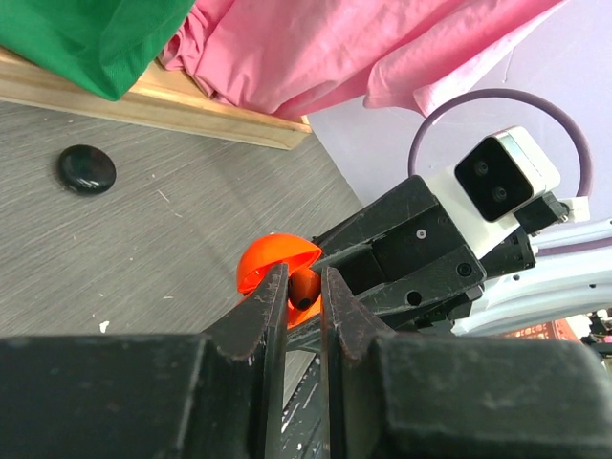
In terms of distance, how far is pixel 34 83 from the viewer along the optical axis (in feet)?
1.044

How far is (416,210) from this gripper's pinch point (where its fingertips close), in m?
0.095

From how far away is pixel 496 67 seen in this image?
58.3 centimetres

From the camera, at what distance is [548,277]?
339mm

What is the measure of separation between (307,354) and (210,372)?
0.453 m

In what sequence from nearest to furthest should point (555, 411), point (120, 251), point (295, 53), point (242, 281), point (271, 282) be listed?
point (555, 411) → point (271, 282) → point (242, 281) → point (120, 251) → point (295, 53)

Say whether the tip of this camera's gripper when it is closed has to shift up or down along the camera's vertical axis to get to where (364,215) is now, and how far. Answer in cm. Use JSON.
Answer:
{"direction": "up", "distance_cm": 2.6}

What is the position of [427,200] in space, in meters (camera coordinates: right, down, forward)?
(0.070, -0.018, 0.214)

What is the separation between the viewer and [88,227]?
1.098ft

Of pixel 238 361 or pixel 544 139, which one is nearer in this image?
pixel 238 361

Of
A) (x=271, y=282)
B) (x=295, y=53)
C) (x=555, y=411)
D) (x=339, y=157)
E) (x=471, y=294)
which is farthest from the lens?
(x=339, y=157)

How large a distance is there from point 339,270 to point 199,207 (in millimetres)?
253

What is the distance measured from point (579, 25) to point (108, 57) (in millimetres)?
599

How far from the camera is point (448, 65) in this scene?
0.399 meters

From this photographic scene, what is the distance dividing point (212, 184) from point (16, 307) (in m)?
0.245

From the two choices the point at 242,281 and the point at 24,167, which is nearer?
the point at 242,281

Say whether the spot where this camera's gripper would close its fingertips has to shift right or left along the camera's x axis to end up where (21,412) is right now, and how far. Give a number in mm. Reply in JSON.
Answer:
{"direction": "left", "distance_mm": 21}

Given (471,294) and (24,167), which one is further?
(24,167)

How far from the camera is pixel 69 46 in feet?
1.062

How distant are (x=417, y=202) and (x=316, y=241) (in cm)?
6.2

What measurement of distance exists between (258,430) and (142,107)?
0.401 meters

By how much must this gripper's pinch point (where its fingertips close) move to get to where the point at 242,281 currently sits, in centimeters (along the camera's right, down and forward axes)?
(-2.4, 0.4, 0.5)

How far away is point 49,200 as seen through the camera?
320 millimetres

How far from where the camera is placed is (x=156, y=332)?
34.1 centimetres

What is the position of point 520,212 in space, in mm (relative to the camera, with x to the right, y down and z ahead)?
(123, -11, 213)

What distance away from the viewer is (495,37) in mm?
380

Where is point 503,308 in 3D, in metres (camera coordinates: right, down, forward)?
(0.214, 0.084, 0.404)
